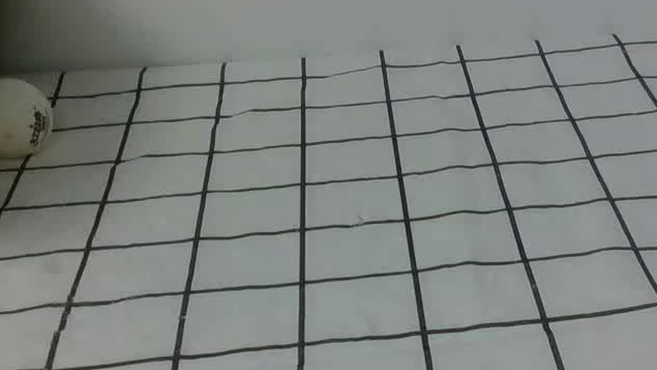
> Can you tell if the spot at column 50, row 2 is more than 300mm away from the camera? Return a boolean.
true
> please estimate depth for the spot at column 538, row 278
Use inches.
Relative to the camera, the spot at column 538, row 278 sits at a depth of 14.9in.
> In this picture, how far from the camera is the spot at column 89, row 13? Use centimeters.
In this image, the depth of the spot at column 89, row 13 is roughly 58.7cm.
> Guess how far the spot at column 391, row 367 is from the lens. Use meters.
Relative to the camera, the spot at column 391, row 367 sits at a depth of 0.345m.
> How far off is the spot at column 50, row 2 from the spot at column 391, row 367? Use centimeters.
Between the spot at column 391, row 367 and the spot at column 50, row 2, the distance is 35.0cm.
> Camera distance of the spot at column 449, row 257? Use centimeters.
Measured from the camera, the spot at column 449, row 257 is 39.9cm away.
